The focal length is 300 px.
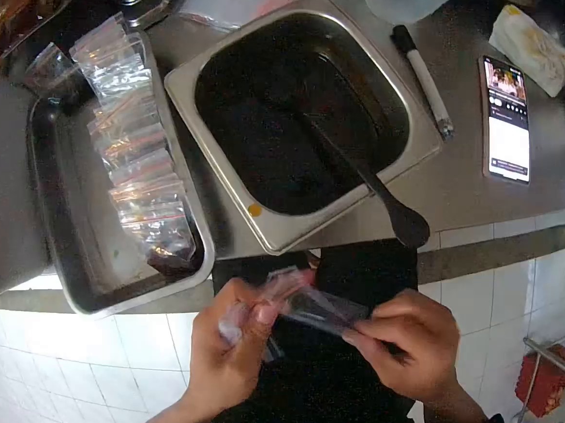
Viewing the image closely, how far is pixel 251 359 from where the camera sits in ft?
0.69

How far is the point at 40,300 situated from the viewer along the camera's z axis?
4.316 feet

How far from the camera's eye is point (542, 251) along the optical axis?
1.19 m

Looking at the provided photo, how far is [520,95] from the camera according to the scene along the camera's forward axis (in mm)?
287

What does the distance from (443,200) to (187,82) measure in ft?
0.94

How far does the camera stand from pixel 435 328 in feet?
0.64

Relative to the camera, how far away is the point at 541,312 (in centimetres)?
108.2

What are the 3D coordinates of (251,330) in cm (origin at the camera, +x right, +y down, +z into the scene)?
(-2.4, 9.2, 21.8)

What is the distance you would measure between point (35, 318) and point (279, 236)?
5.901 feet

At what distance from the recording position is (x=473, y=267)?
43.33 inches

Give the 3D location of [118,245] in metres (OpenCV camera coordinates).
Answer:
(-0.194, 0.038, 0.314)

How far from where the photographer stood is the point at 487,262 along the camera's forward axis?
1113 millimetres

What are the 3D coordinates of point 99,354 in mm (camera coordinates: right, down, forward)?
(-976, 741, 1227)

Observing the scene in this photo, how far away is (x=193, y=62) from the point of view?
0.22m
